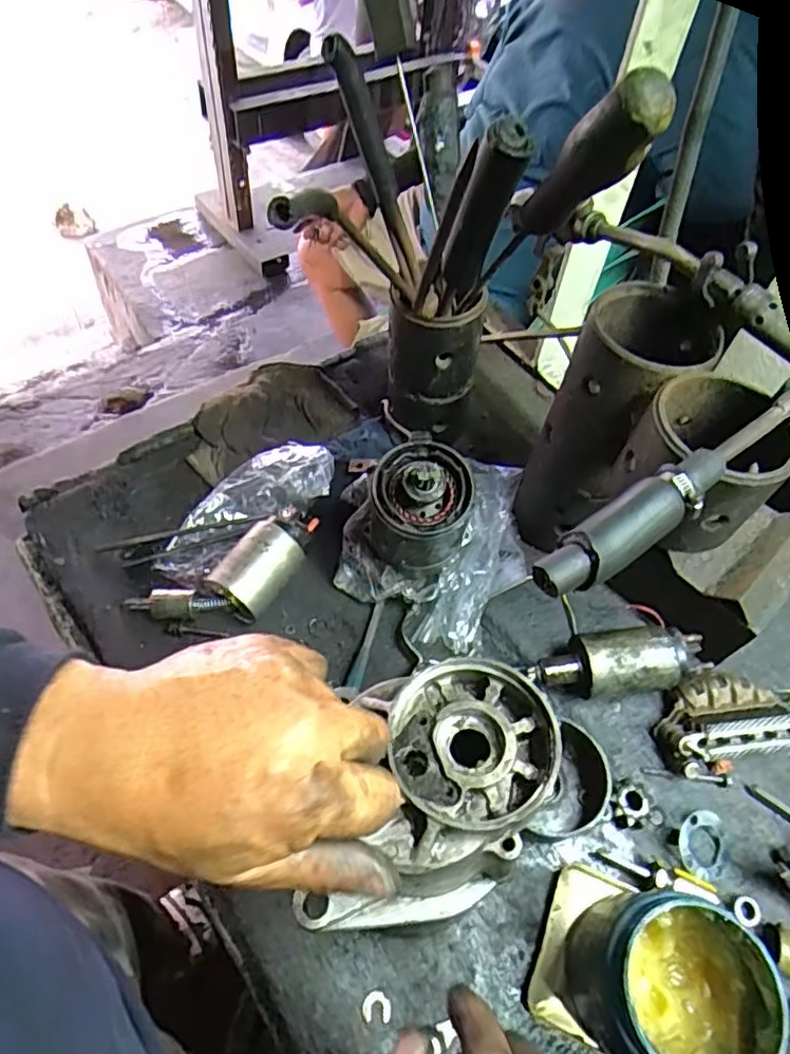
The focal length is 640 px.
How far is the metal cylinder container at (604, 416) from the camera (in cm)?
49.1
